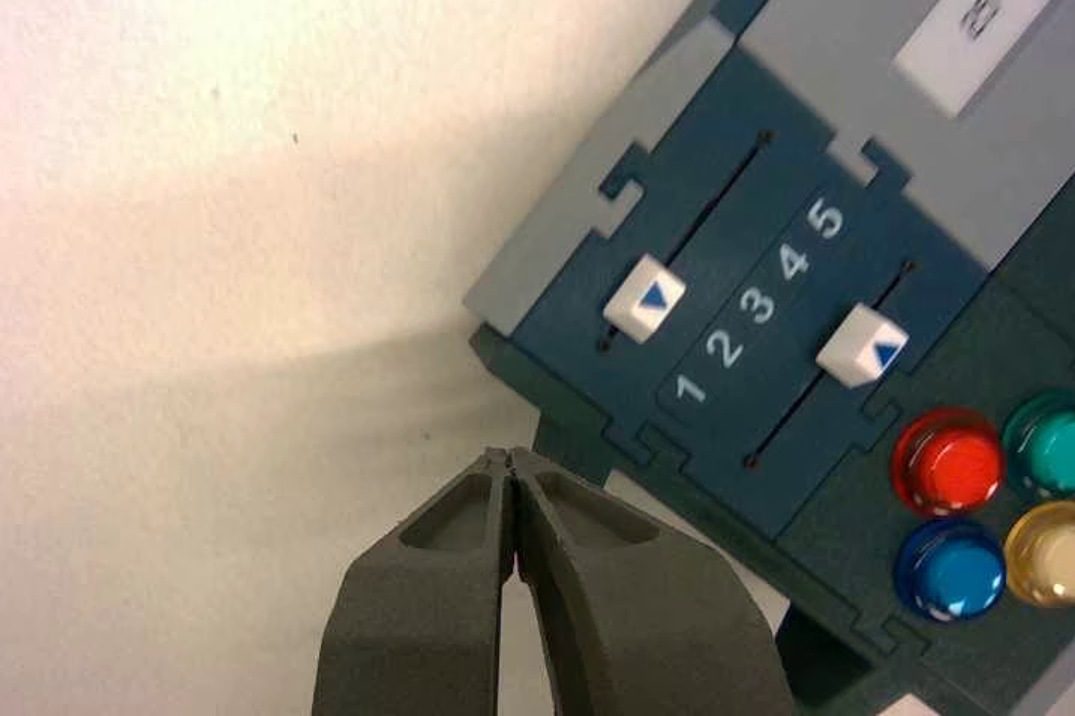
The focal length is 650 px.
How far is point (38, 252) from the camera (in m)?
0.25
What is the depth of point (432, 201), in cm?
25.7
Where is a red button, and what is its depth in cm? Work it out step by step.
Pixel: (948, 463)
Edges: (931, 409), (958, 510)
Size in the image = sqrt((958 - 931)^2 + (510 - 409)^2) = 105 px
Actual size: about 2.9 cm
Distance = focal length * actual size / size in the image = 650 * 2.9 / 105 = 18.0 cm
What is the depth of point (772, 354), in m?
0.18
